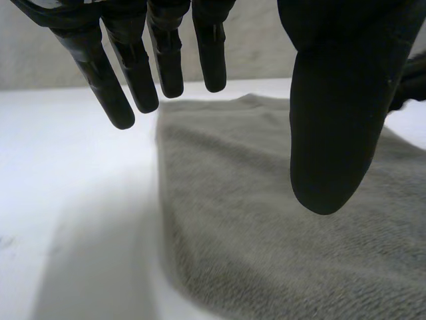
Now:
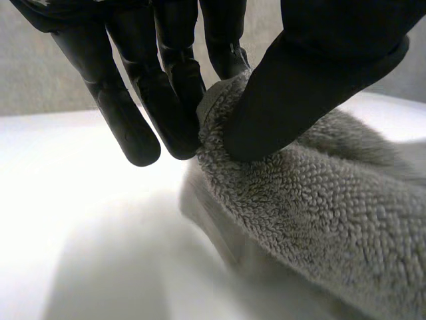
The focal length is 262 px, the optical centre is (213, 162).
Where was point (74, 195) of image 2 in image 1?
[105, 159]
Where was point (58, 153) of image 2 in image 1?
[81, 124]
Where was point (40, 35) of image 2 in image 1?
hidden
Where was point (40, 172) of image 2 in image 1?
[69, 140]
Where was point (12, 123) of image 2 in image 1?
[29, 96]
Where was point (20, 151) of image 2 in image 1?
[45, 121]
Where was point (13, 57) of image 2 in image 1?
[28, 32]
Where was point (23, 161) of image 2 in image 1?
[51, 130]
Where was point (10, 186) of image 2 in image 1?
[47, 151]
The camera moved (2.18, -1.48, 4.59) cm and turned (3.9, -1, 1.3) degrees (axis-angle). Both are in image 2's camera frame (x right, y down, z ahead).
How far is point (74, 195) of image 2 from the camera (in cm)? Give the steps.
In image 1: (105, 159)
Lens distortion: small
Corrected for the turn = (105, 159) rotated by (-3.9, 1, -1.3) degrees = (110, 179)
Disparity in x = 110 - 74 = 36 px
Pixels from centre = 110 - 213 = -103 px
Depth = (focal length * move right - pixels from centre * move ahead) / disparity = (262 * 2.18 - (-103) * 4.59) / 36 = (571.16 - (-472.77)) / 36 = 1043.93 / 36 = 29.0 cm
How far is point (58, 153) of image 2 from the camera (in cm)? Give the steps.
In image 1: (81, 124)
Lens distortion: small
Corrected for the turn = (81, 124) rotated by (-3.9, 1, -1.3) degrees = (87, 145)
Disparity in x = 87 - 58 = 29 px
Pixels from centre = 87 - 213 = -126 px
Depth = (focal length * move right - pixels from centre * move ahead) / disparity = (262 * 2.18 - (-126) * 4.59) / 29 = (571.16 - (-578.34)) / 29 = 1149.5 / 29 = 39.6 cm
